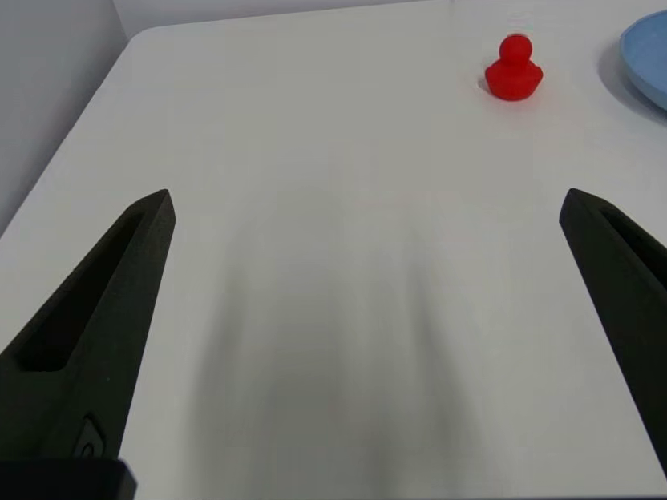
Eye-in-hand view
Query: What's the duck's width (cm)? Reply in plain English.
Result: The duck is approximately 3.9 cm in width.
Query: Give me the range from the camera to the duck. Use cm. Reply in plain English.
Result: The duck has a depth from the camera of 41.2 cm.
